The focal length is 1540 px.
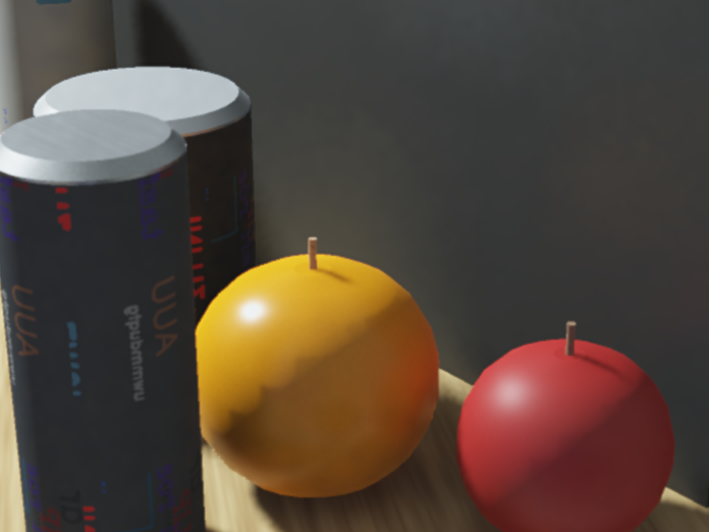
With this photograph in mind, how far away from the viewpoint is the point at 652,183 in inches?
18.78

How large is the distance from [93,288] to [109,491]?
6.2 cm

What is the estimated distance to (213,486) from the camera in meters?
0.51

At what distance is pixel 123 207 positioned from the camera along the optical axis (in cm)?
40.4

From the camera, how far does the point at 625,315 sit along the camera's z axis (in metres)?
0.50

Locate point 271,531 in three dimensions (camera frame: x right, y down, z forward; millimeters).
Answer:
(-26, 83, 484)

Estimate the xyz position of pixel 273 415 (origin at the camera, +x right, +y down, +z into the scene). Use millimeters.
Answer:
(-24, 45, 463)

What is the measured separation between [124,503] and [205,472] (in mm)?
82

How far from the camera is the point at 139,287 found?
0.41 m

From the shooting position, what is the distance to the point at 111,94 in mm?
538

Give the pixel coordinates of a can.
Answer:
(101, 346)

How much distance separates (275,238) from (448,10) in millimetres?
158

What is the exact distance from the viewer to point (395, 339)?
47.2 centimetres

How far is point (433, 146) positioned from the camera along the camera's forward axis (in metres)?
0.56

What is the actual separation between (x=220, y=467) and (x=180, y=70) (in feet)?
0.48
